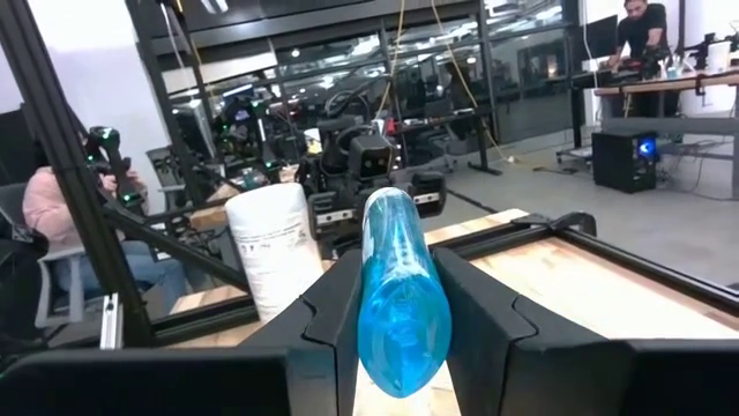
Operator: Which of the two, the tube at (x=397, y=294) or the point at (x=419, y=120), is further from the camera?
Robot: The point at (x=419, y=120)
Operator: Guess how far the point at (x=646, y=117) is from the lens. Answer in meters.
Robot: 3.309 m
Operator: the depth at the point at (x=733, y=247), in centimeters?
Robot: 201.9 cm
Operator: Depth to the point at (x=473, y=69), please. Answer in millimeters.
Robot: 4769 mm
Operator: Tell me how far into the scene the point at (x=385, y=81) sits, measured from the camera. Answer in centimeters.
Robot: 457.1 cm
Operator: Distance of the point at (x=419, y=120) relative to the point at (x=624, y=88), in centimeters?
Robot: 216.5 cm
